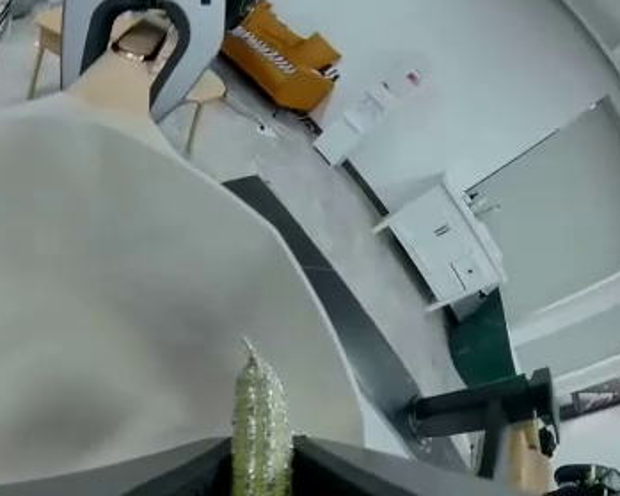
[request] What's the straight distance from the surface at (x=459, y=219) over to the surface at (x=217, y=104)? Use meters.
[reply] 2.26 m
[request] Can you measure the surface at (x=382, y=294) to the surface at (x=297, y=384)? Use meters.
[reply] 2.17 m
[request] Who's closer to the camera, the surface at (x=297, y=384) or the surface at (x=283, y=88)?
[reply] the surface at (x=297, y=384)
